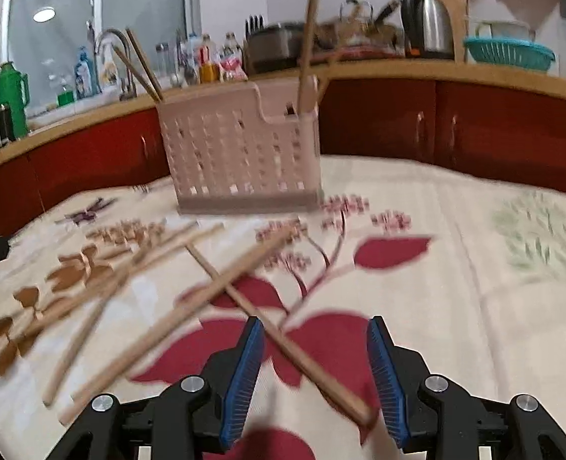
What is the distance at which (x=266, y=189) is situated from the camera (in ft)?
1.125

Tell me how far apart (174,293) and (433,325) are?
0.642ft

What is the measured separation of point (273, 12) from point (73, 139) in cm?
141.8

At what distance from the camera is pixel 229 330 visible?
193 millimetres

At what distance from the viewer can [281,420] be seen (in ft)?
0.433

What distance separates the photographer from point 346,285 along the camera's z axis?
8.75 inches

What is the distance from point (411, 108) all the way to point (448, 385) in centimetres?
68.4

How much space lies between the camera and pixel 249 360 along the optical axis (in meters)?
0.095

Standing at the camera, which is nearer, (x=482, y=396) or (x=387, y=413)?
(x=387, y=413)

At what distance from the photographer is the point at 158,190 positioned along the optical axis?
0.511 metres

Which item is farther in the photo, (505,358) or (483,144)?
(483,144)

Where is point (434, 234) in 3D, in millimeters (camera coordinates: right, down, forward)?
(144, 3, 272)

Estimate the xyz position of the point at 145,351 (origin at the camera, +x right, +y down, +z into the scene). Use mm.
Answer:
(-92, 77, 178)

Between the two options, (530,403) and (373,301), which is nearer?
(530,403)

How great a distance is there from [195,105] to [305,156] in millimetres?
135

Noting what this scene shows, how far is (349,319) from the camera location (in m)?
0.189

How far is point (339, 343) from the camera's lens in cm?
17.2

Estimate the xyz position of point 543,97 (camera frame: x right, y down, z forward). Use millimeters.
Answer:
(472, -262, 384)

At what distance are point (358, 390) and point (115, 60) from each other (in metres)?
1.665

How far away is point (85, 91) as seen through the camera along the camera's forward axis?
3.671 feet

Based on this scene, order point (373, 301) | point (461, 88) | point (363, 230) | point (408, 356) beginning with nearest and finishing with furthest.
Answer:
point (408, 356)
point (373, 301)
point (363, 230)
point (461, 88)

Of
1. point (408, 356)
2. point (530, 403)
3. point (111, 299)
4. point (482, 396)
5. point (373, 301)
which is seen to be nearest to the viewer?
point (530, 403)

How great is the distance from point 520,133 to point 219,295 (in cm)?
60.9
